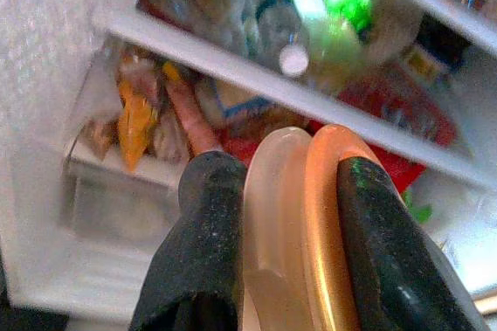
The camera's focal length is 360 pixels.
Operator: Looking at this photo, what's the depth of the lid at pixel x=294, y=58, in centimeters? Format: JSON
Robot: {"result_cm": 37.4}
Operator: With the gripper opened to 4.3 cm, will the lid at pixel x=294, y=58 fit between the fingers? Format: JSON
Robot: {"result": true}
